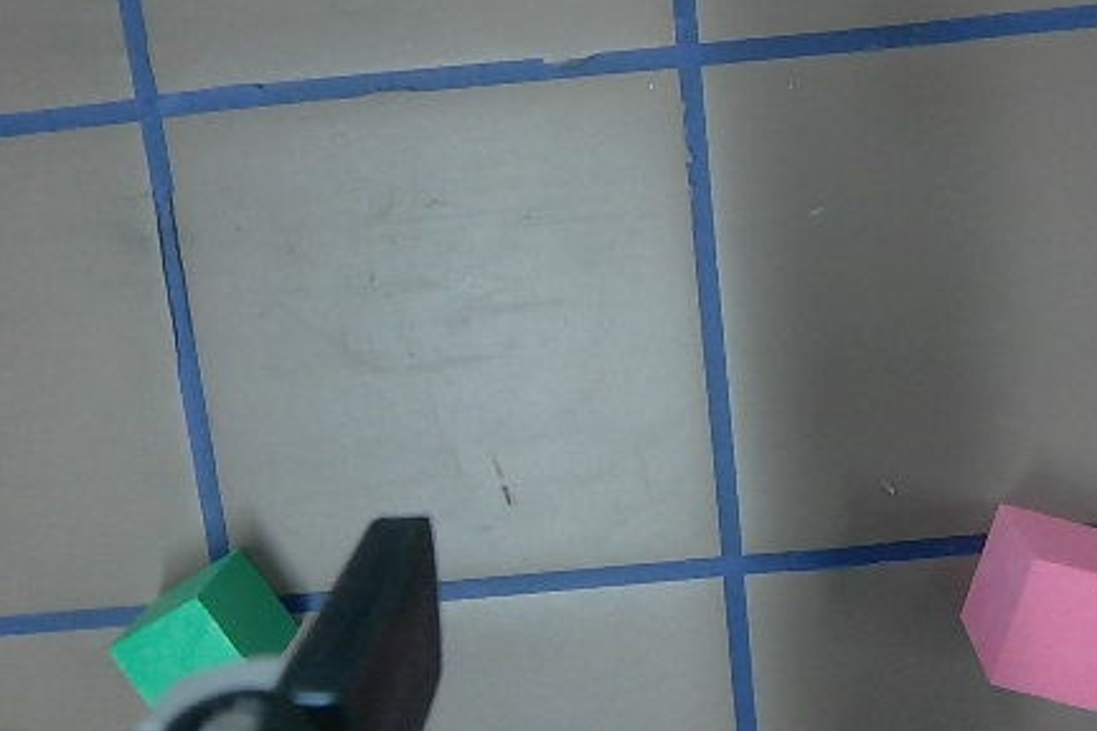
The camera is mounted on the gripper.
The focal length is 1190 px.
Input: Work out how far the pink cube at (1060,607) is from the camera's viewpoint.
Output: Roughly 49.1 centimeters
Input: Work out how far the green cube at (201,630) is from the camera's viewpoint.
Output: Roughly 51.1 centimeters
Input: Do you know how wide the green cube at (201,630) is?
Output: Roughly 4.3 centimeters
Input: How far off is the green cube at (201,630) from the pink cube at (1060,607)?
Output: Roughly 36.5 centimeters
